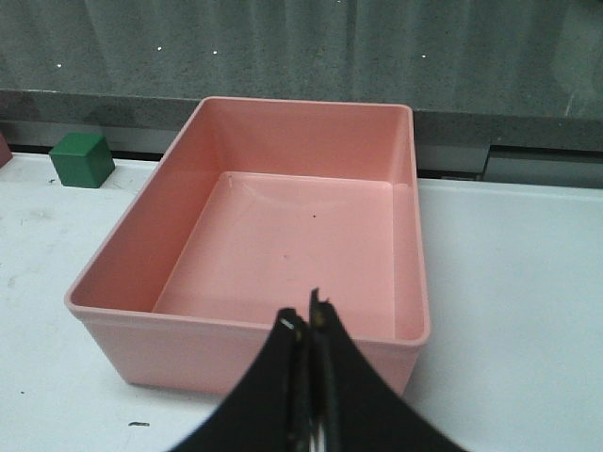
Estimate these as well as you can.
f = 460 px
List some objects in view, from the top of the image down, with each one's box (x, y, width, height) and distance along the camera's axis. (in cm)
- pink plastic bin: [66, 98, 364, 295]; 54.5 cm
- green cube: [50, 133, 65, 55]; 55.8 cm

